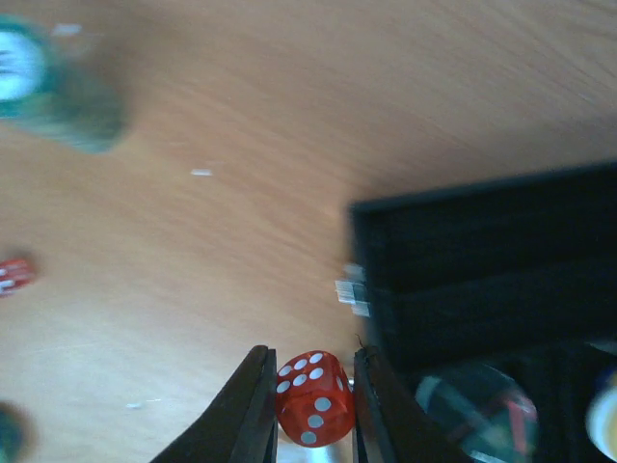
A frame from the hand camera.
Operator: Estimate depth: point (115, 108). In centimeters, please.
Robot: Its depth is about 19.8 cm.
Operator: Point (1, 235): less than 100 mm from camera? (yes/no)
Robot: No
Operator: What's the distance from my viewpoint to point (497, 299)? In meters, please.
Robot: 0.226 m.
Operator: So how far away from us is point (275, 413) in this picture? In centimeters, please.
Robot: Maybe 8.8 cm.
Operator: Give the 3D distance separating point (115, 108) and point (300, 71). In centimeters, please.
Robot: Straight line: 10.3 cm.
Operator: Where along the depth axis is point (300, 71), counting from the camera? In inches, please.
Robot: About 8.5 in.
